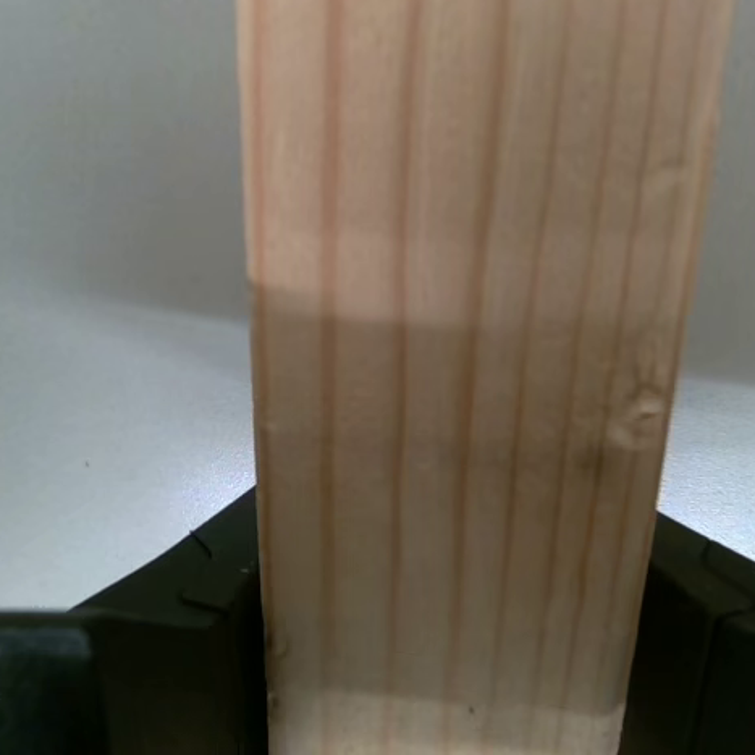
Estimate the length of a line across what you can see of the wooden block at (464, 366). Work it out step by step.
Actual size ≈ 4.1 cm
Endpoints: (254, 366), (676, 366)
Size in pixels = 676 - 254 = 422 px
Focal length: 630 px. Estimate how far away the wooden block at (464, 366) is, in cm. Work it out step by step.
Depth = focal length · actual size / size in pixels = 630 · 4.1 / 422 = 6.1 cm
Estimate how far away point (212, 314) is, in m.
0.127
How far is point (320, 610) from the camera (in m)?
0.068
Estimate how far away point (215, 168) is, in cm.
11.9
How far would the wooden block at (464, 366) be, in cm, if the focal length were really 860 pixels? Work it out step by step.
Depth = focal length · actual size / size in pixels = 860 · 4.1 / 422 = 8.4 cm
